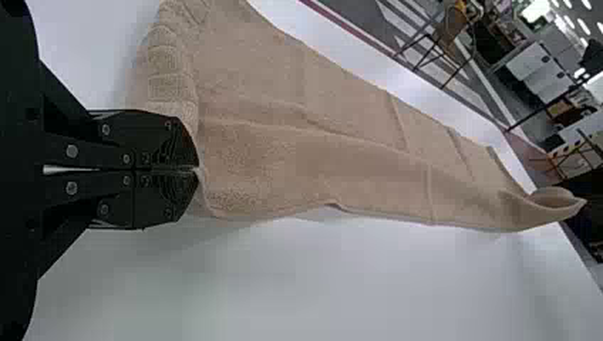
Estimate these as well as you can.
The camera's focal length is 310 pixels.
From this vantage point, how far off is the towel at (285,155), in centimeters? Round it.
=> 32 cm
Order pixel (266,24) and pixel (343,196) by distance to the camera: which is closest?
=> pixel (343,196)
How far away does pixel (270,203) sit from the point where this was shot, in centimeters? Round it.
=> 29 cm
When you look at this picture and think about how far things are from the camera, which would you say is nearer, pixel (497,117) or pixel (514,317)?
=> pixel (514,317)
Please compute the straight-line distance between the towel at (285,155) and pixel (317,135). Answer in centimeters. Round it.
=> 5 cm
So how far is pixel (266,24) from pixel (270,203), in centimeters? Round it.
=> 26 cm
What distance is pixel (317,135) from the camera at, in centimeters? Round it.
=> 35 cm
depth from camera for pixel (383,132)
Answer in centimeters. Round it.
=> 48 cm
